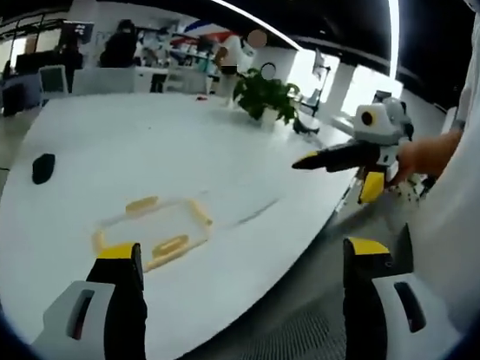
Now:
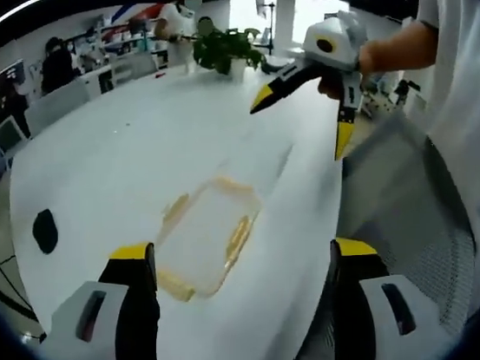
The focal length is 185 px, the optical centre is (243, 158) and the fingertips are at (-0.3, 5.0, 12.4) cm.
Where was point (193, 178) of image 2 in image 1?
[171, 191]
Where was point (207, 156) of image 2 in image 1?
[195, 181]
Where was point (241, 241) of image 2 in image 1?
[172, 254]
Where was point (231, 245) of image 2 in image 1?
[158, 250]
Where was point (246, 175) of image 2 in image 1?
[216, 209]
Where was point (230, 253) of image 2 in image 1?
[156, 256]
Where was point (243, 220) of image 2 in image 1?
[181, 238]
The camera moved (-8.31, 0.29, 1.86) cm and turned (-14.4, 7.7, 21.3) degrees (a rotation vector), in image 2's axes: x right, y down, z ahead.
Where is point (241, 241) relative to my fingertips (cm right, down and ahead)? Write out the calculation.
In image 1: (172, 254)
Lens distortion: too large to triangulate
Estimated depth: about 22.2 cm
Right of the camera: about -0.2 cm
Down from the camera: about 10.7 cm
Offset = (right, down, depth) - fingertips = (-0.2, 10.7, 22.2) - (-0.3, 5.0, 12.4) = (0.1, 5.7, 9.8) cm
If I closed now, would that point be between the fingertips? no
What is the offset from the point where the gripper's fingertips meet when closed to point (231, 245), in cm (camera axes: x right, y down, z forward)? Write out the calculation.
In image 1: (158, 250)
Lens distortion: too large to triangulate
Estimated depth: about 20.0 cm
Right of the camera: about -1.4 cm
Down from the camera: about 10.2 cm
Offset = (right, down, depth) - fingertips = (-1.4, 10.2, 20.0) - (-0.3, 5.0, 12.4) = (-1.1, 5.2, 7.6) cm
If I closed now, would that point be between the fingertips? no
